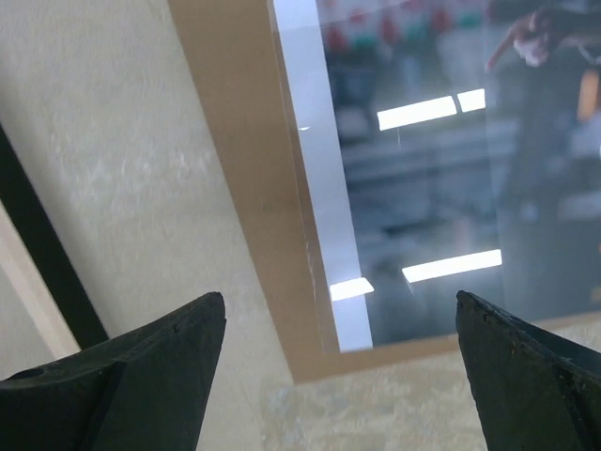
Measured in 3D, the distance from point (502, 140) to point (437, 239) is 2.1 inches.
The picture puts point (370, 340) at a depth of 8.2 inches.
Checking point (502, 140) against point (68, 342), the one with less depth is point (502, 140).
Measured in 3D, the distance from point (68, 342) to point (108, 315) is 1.1 inches.
